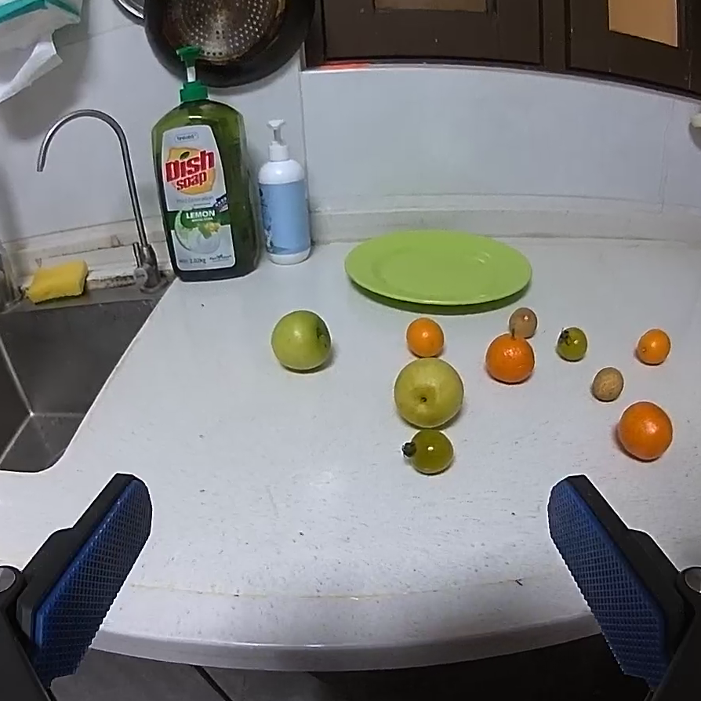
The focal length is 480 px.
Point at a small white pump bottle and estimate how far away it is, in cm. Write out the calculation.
Position in the image: (283, 208)
Edge pixels: (259, 194), (307, 189)
Size in pixels = √((307 - 259)² + (194 - 189)²) = 48 px
Real size ≈ 6.0 cm
Distance from the camera = focal length × real size / size in pixels = 480 × 6.0 / 48 = 60.0 cm
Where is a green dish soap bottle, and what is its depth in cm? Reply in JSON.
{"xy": [204, 185], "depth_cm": 52.9}
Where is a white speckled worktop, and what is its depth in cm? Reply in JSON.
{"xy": [276, 514], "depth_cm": 28.2}
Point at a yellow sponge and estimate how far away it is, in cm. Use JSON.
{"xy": [58, 281], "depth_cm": 62.1}
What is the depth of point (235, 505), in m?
0.290
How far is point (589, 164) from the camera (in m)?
0.644
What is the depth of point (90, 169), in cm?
62.9
